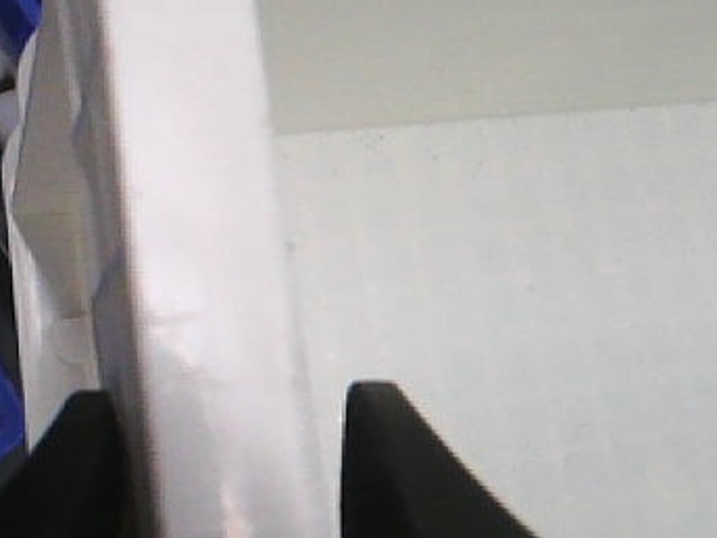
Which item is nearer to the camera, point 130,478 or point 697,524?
point 130,478

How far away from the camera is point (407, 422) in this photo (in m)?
0.108

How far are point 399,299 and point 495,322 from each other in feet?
0.107

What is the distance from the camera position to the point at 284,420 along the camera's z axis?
0.309ft

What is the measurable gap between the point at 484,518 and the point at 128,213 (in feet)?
0.136

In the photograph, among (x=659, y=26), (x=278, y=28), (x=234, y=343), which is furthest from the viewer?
(x=659, y=26)

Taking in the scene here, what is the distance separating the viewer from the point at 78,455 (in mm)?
96

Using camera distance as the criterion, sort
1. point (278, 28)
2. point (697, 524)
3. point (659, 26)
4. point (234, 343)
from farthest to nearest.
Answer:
point (697, 524), point (659, 26), point (278, 28), point (234, 343)

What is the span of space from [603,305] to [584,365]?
0.070ft

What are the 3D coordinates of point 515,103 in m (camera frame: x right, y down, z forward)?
(0.050, -0.054, 0.335)

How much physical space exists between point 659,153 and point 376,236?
0.108m

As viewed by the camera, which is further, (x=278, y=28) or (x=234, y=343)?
(x=278, y=28)

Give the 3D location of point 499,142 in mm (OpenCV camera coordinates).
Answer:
(46, -42, 344)

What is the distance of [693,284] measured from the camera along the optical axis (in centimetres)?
36.1

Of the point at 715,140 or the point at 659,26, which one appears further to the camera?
the point at 715,140

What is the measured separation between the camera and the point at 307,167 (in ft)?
1.059

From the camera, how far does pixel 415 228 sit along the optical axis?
33.1 centimetres

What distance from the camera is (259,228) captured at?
3.84 inches

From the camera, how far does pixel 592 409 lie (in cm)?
34.1

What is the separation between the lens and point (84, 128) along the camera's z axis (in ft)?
0.361

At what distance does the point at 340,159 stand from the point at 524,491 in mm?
117

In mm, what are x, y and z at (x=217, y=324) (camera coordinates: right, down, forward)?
(-13, 5, 94)
